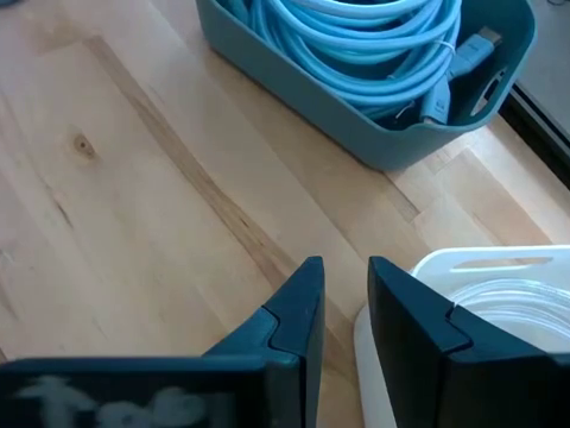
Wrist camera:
| range the point at (544, 167) to the white bin seen at (533, 321) (mm) | 163 |
| lens-to-point at (543, 113) distance (mm) | 293 |
| the white bin seen at (533, 321) depth value (mm) | 191 |
| real distance the point at (325, 357) to the point at (543, 113) (mm) | 258 |
| camera depth of the point at (270, 243) (mm) | 231 |
| lens-to-point at (209, 276) distance (mm) | 218 |
| depth to the point at (544, 167) (mm) | 296 |
